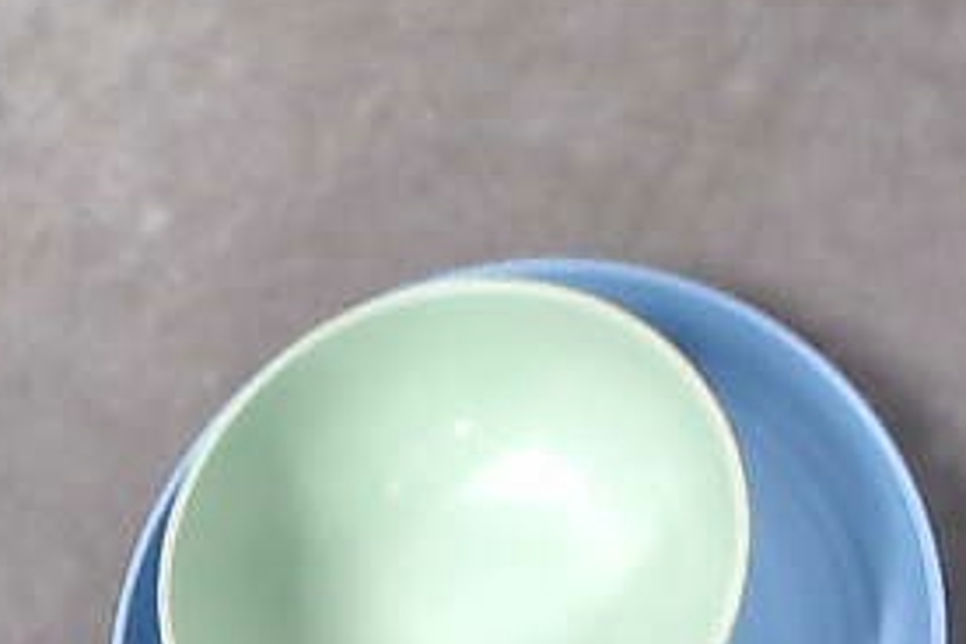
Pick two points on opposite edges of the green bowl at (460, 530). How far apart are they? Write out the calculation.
Actual size: about 13.1 cm
Opposite edges: (166, 561), (747, 561)
Apparent size = 747 - 166 = 581 px
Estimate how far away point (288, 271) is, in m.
0.475
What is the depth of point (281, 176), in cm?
49.3
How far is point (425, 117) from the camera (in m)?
0.482
